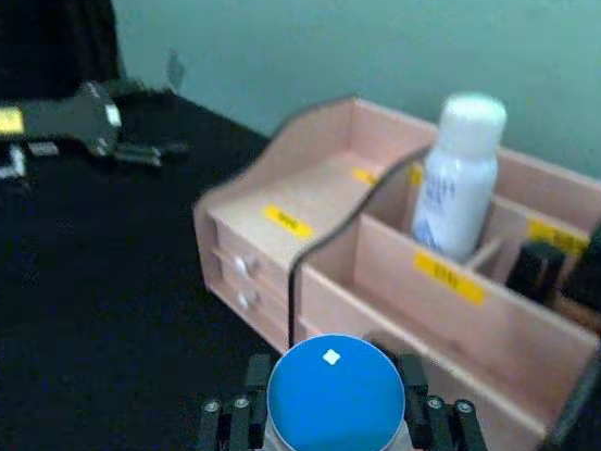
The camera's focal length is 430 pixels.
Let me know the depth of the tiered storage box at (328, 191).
14.8 inches
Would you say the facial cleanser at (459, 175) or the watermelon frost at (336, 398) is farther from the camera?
The facial cleanser
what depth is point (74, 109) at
14.4 inches
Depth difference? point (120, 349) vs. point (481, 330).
3.1 inches
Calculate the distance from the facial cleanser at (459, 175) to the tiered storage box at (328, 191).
5.7 inches
